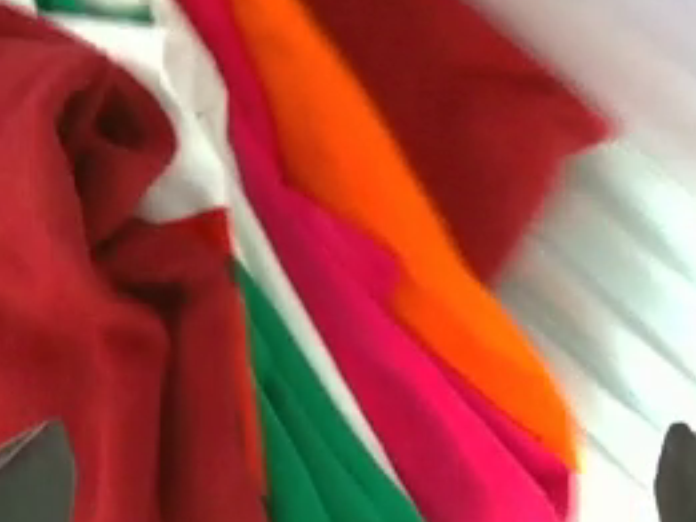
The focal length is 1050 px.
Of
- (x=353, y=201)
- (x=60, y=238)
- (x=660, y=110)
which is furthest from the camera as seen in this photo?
(x=660, y=110)

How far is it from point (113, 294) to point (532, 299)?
158 mm

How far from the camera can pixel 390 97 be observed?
310 millimetres

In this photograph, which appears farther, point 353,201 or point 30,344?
point 353,201

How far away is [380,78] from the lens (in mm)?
312

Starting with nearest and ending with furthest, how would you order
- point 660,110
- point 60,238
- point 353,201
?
point 60,238 < point 353,201 < point 660,110

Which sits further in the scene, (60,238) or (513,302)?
(513,302)

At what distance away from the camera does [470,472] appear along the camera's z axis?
0.24 m

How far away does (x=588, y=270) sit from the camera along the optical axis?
0.31 meters

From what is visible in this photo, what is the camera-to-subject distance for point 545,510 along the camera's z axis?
0.25 m

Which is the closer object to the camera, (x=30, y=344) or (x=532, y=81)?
(x=30, y=344)

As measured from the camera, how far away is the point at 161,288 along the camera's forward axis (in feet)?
0.65

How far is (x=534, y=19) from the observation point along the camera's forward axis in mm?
323

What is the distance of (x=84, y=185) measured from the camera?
7.78 inches

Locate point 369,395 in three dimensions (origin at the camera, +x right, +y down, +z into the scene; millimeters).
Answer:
(5, 31, 235)

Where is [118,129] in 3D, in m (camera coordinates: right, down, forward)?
(-0.043, -0.025, 0.200)

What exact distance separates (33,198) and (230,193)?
37 mm

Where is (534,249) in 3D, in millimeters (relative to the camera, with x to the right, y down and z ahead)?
(57, -3, 318)

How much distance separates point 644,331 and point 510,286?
0.04 m

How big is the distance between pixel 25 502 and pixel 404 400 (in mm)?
120

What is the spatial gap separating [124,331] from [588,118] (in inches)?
6.60

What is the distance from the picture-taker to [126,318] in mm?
194

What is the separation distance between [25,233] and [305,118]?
85 millimetres
